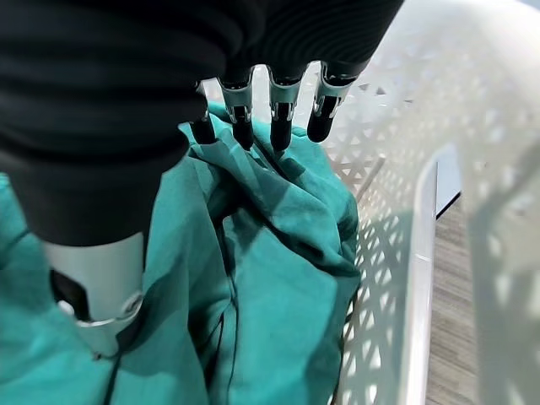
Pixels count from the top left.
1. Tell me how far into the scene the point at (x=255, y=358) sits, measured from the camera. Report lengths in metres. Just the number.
0.122
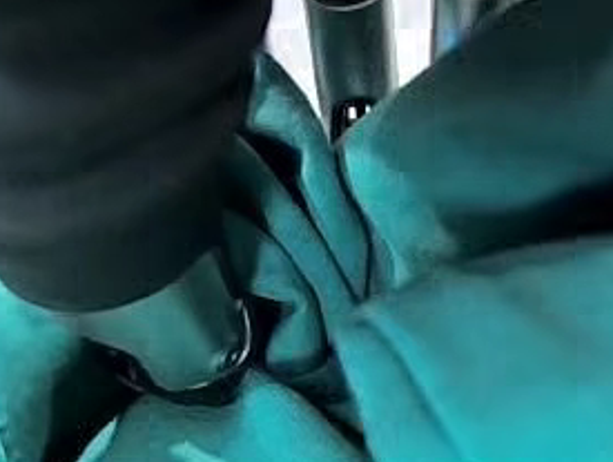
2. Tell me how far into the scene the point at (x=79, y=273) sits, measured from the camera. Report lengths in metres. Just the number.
0.081
